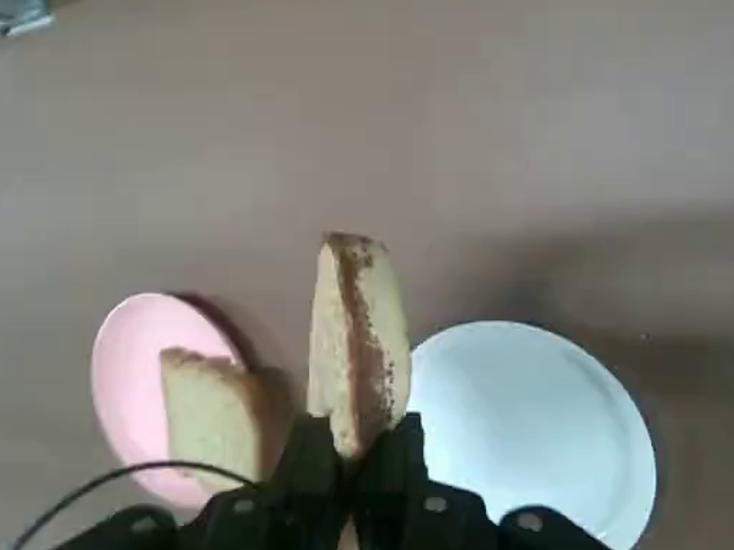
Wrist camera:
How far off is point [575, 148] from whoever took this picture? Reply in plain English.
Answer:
330 mm, roughly.
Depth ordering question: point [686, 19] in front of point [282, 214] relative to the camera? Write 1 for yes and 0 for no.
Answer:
1
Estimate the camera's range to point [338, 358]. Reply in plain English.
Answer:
133 mm, roughly.
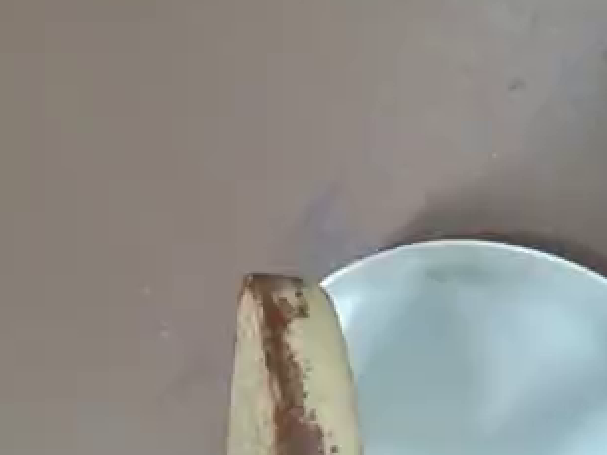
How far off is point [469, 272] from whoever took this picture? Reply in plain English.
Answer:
252 mm, roughly.
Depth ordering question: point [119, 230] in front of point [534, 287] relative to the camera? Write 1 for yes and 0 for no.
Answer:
0
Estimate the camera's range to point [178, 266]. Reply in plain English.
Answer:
320 mm, roughly.
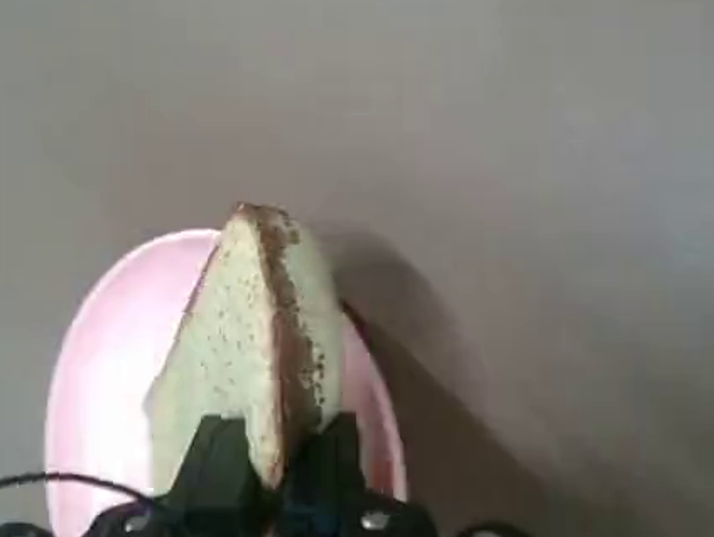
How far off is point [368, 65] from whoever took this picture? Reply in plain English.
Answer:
268 mm, roughly.
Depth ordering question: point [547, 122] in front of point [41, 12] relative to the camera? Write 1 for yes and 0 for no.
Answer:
1
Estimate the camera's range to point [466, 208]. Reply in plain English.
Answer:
243 mm, roughly.
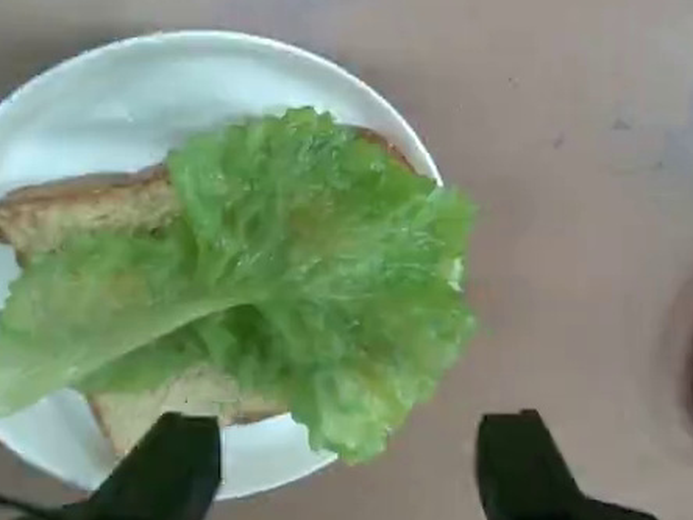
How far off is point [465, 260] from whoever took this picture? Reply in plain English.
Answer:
266 mm, roughly.
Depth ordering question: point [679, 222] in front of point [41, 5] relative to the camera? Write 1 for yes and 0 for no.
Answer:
0
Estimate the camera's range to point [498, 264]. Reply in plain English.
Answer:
271 mm, roughly.
